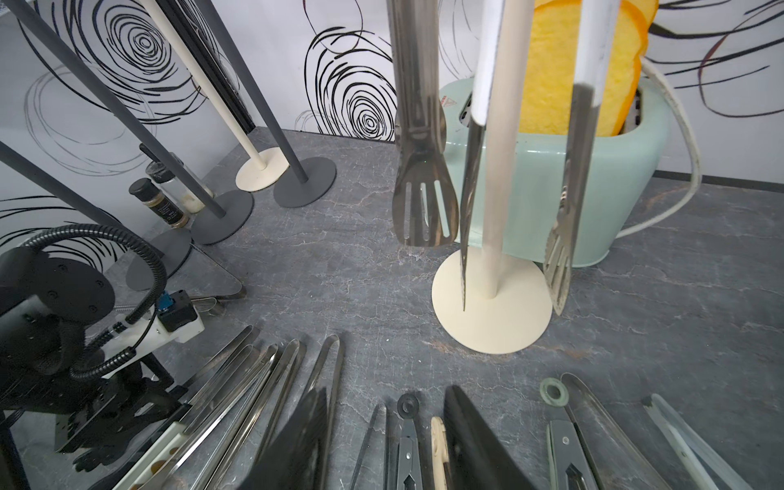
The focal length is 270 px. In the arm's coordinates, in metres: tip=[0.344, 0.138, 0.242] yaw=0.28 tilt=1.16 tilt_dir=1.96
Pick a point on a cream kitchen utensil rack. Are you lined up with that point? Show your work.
Cream kitchen utensil rack: at (496, 170)
Where the gripper would land if it went straight down: (438, 452)
Offset right in the picture ≈ 0.072 m
Offset up in the picture ≈ 0.138 m
Picture right, in the arm's axes = (cos(yaw), sin(yaw)) = (cos(0.28), sin(0.28)) = (0.961, 0.276)
Picture up, in the arm's axes = (-sin(yaw), cos(yaw)) = (-0.276, 0.961)
Move = offset right × picture right + offset up × picture up = 0.072 × (0.961, 0.276) + 0.138 × (-0.276, 0.961) = (0.031, 0.152) m
Target = tip + move = (0.344, 0.138) + (0.031, 0.152) = (0.375, 0.290) m
Length of the move = √(0.031² + 0.152²) = 0.155 m
Lined up (within 0.02 m)? 0.155 ≥ 0.02, so no
